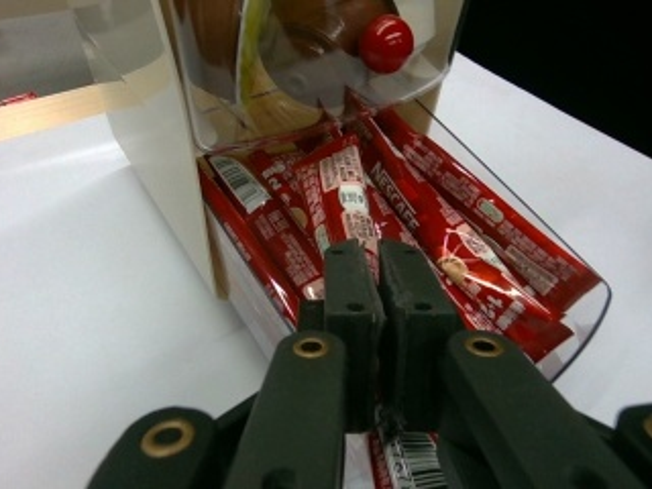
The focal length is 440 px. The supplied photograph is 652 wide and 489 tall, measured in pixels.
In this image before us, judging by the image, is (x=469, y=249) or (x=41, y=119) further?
(x=41, y=119)

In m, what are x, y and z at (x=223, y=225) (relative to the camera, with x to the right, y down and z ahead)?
(-0.039, -0.007, 0.171)

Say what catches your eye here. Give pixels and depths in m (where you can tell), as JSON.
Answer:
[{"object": "clear drawer", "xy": [555, 253]}, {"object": "red sachets", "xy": [412, 214], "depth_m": 0.200}]

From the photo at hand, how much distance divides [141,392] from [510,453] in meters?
0.187

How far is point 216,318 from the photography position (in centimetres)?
22.8

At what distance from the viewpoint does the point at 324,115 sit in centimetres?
16.5

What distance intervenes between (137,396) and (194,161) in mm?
114

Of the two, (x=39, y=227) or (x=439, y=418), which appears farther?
(x=39, y=227)

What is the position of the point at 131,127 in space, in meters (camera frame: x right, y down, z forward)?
(-0.098, -0.059, 0.223)

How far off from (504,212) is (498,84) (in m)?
0.277

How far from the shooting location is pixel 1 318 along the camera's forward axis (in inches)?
8.72

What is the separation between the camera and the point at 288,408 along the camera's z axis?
0.191 feet

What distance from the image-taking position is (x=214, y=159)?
0.197m

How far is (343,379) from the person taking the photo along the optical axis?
0.210 feet

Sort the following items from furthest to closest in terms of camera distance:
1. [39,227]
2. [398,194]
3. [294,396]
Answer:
[39,227]
[398,194]
[294,396]

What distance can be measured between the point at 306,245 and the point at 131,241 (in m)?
0.134

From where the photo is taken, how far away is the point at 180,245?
0.856 feet

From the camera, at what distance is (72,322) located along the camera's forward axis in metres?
0.222
